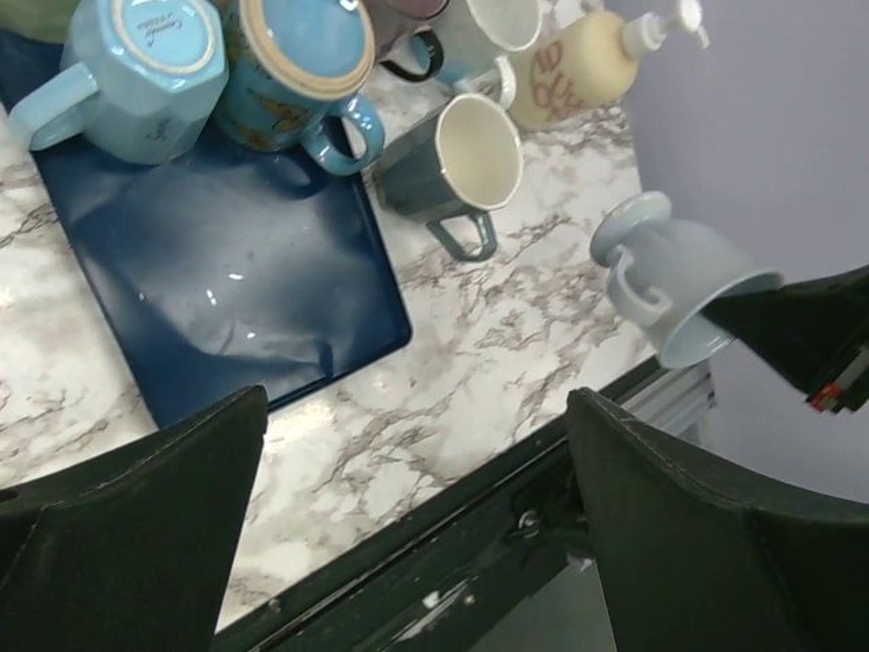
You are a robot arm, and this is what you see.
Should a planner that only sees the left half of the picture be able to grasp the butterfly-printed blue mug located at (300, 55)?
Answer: Yes.
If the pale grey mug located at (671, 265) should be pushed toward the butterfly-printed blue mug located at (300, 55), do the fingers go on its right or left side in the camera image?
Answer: Right.
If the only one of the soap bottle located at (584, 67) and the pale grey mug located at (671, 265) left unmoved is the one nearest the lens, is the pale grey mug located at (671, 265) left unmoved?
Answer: Yes.
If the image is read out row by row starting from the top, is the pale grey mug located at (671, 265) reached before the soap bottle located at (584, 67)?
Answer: No.
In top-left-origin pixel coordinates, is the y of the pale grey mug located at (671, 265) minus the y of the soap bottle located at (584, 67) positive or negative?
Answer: Positive.
